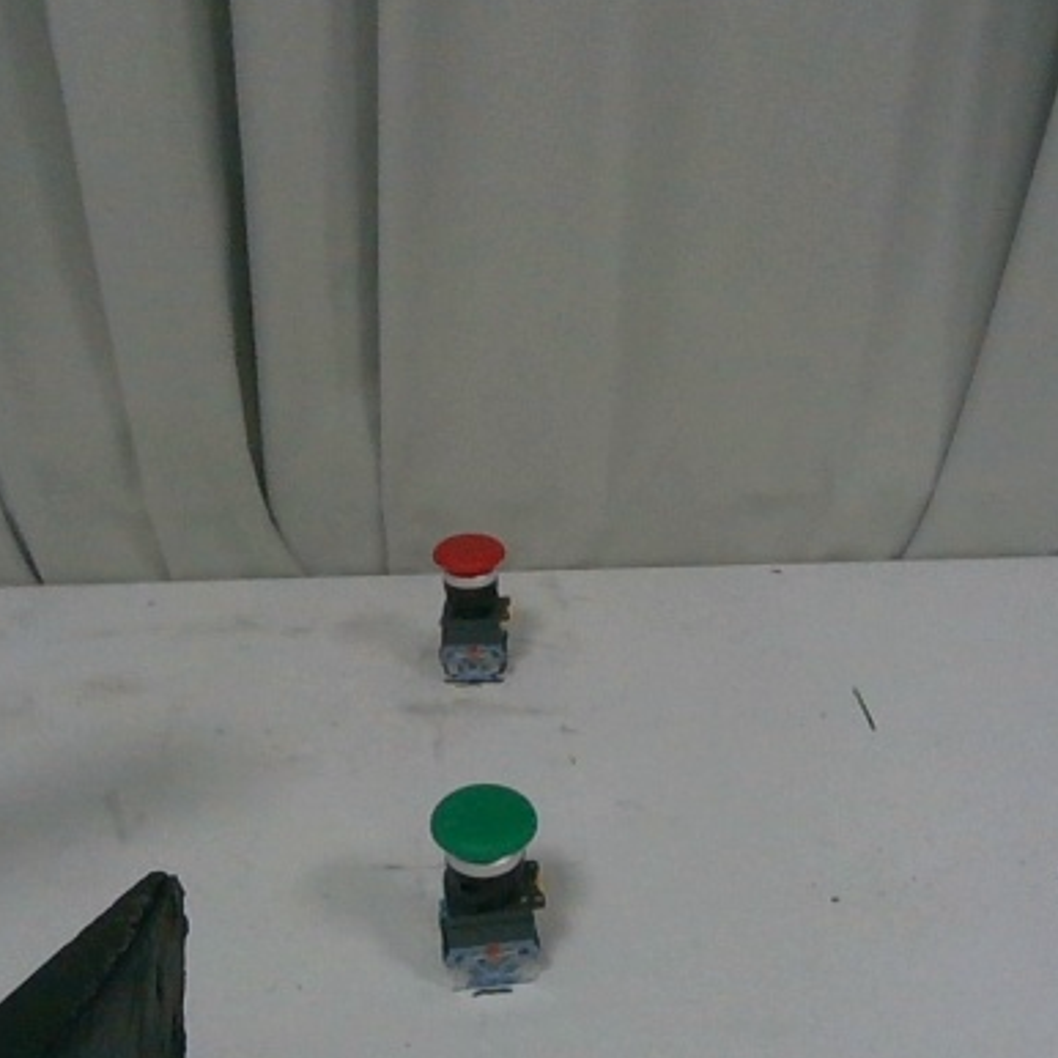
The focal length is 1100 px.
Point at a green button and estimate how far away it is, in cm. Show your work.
Location: (483, 823)
Edge pixels: (431, 825), (535, 825)
Span in the image = 535 - 431 = 104 px
True span ≈ 3.8 cm
Distance from the camera = focal length × true span / span in the image = 1100 × 3.8 / 104 = 40.2 cm
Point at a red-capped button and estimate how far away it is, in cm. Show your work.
Location: (472, 552)
Edge pixels: (434, 556), (502, 556)
Span in the image = 502 - 434 = 68 px
True span ≈ 3.6 cm
Distance from the camera = focal length × true span / span in the image = 1100 × 3.6 / 68 = 58.2 cm
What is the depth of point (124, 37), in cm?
51.0
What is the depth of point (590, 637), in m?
0.641
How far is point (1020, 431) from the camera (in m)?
0.641
